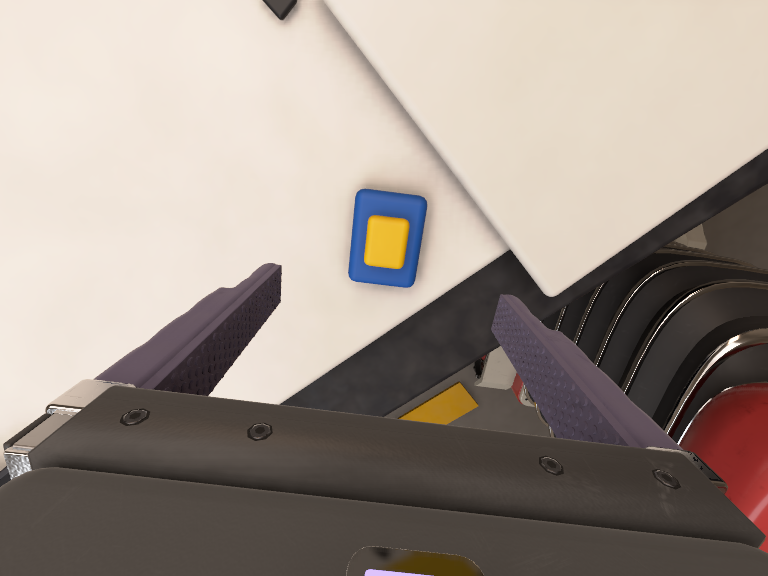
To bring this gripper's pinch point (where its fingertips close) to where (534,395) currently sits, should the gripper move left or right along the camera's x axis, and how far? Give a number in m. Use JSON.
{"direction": "right", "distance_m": 0.061}

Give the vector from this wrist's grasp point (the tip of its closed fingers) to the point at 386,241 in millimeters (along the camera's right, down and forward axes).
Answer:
(-1, -50, 122)

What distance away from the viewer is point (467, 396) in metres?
1.293

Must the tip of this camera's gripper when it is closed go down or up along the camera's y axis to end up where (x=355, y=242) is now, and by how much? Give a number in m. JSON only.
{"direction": "up", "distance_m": 0.050}

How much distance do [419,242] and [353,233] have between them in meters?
0.065

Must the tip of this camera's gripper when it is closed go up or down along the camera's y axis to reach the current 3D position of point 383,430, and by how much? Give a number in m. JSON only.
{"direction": "down", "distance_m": 0.024}

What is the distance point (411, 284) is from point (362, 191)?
10.4 centimetres

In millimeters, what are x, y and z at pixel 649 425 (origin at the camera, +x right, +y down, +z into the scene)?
(80, 41, 104)

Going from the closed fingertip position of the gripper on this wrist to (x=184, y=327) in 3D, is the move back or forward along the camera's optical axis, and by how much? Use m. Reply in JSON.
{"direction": "back", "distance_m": 0.088}

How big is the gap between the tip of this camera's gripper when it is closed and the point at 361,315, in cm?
18.1

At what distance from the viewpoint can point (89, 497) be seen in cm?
5.1

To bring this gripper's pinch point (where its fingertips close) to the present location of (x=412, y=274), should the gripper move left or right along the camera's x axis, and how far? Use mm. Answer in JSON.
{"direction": "right", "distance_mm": 25}

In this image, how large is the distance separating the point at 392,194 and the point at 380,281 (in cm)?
8.6

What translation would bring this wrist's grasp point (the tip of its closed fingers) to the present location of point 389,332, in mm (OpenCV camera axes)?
(4, 50, 229)

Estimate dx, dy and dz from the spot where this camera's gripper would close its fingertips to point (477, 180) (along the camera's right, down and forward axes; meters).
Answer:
(0.081, -0.103, 0.107)

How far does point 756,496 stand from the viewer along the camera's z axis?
36.9 centimetres

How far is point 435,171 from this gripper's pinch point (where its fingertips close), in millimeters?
177

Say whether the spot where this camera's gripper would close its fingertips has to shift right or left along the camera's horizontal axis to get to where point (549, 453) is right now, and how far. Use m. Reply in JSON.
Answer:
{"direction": "right", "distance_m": 0.032}

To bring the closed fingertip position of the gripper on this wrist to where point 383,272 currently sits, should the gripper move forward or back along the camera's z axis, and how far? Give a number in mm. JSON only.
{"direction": "forward", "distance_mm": 141}

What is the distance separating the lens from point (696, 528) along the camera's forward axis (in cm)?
6.1
